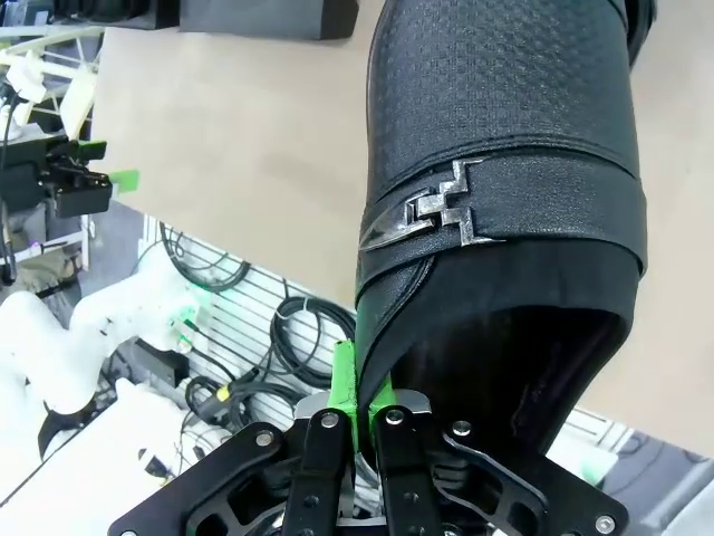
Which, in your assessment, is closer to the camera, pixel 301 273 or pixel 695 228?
pixel 695 228

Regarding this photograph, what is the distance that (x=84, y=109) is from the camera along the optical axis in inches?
52.06

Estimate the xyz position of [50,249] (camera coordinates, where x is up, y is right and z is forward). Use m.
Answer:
(0.188, -1.981, 2.068)

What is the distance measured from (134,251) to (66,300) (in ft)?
3.666

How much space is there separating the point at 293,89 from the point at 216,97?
0.125m

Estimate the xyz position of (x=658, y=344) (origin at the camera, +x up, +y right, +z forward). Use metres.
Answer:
(-0.073, 0.333, 0.357)

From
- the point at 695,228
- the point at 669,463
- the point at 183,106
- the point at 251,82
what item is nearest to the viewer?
the point at 695,228

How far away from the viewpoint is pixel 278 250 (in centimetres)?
52.0

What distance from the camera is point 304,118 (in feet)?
1.468

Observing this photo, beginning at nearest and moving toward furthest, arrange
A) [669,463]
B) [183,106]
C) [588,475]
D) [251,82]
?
[251,82] < [183,106] < [588,475] < [669,463]

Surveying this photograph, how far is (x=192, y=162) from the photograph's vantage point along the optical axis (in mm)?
536

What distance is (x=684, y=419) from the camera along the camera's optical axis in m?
0.360

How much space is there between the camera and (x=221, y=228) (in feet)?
1.798

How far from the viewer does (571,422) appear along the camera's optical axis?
574 mm

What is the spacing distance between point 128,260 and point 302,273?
1.999 metres

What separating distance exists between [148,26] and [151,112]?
151mm

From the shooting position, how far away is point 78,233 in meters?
2.212

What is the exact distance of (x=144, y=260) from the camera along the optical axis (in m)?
0.843

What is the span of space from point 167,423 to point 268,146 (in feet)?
2.628

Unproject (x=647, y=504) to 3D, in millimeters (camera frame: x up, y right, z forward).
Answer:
(-1020, 1311, 1280)

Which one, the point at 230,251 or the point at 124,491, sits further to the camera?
the point at 124,491

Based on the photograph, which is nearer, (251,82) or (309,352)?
(251,82)

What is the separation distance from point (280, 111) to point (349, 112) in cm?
9.2
